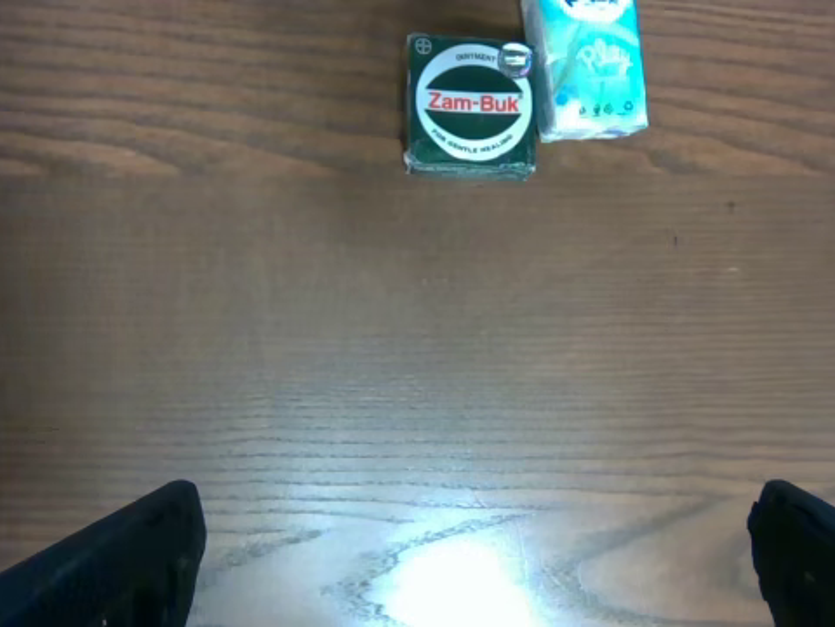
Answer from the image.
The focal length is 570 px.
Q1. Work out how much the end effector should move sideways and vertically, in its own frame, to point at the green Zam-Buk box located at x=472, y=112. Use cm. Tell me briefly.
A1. Shift 0.1 centimeters left and 4.0 centimeters up.

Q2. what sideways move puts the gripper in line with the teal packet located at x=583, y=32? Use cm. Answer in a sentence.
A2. In the left-right direction, the teal packet located at x=583, y=32 is displaced from the claw by 5.2 centimeters right.

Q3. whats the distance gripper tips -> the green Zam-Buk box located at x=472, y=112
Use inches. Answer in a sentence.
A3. The distance separating the green Zam-Buk box located at x=472, y=112 from the fingertips is 8.6 inches.

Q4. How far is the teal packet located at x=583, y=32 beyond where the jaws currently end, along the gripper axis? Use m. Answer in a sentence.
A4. The forward distance from the fingertips along the gripper's pointing direction to the teal packet located at x=583, y=32 is 0.228 meters.

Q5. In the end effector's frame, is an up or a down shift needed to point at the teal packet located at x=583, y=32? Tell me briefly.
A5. Go up.

